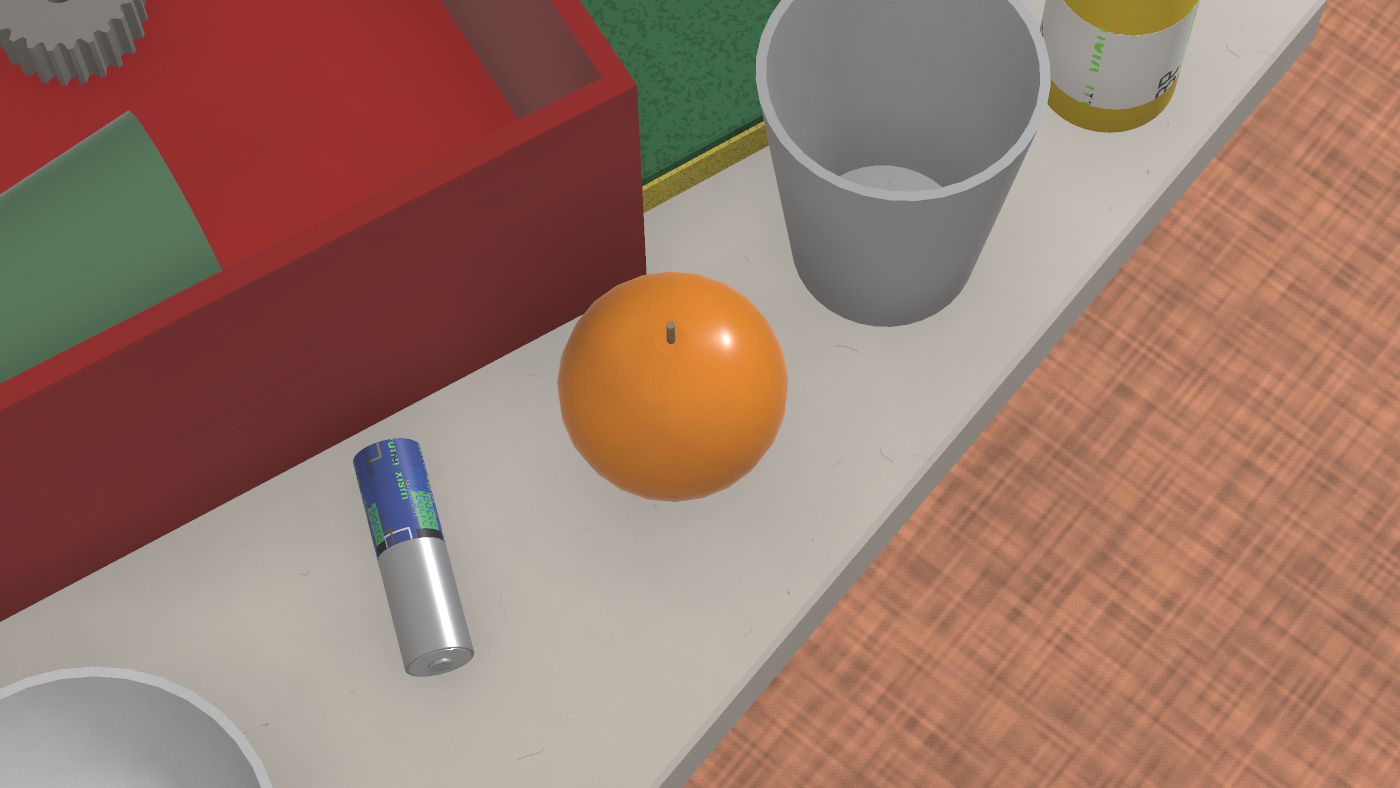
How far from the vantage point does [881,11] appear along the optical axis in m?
0.853

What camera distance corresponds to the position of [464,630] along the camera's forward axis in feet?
2.757

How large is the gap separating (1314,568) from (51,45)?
2.865 ft

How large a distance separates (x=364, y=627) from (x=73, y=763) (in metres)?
0.094

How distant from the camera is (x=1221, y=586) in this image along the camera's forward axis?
1561 millimetres

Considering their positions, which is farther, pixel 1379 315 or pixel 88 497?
pixel 1379 315

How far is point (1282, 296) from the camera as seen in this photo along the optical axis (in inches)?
64.38

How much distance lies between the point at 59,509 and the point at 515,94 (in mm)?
202

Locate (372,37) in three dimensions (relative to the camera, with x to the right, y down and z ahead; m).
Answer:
(-0.108, -0.118, 0.941)

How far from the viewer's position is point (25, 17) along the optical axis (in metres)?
0.920

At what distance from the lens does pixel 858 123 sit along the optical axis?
2.944ft

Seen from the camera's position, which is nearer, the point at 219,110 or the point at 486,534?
the point at 486,534

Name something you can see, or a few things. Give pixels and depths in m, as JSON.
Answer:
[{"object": "battery", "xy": [413, 557], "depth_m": 0.844}]

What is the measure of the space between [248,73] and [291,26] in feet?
0.073

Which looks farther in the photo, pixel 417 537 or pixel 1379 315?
pixel 1379 315

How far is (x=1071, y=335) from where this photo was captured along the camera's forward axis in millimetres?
1626

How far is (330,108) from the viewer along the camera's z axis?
930mm

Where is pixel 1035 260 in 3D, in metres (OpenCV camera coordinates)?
(0.107, -0.043, 0.908)
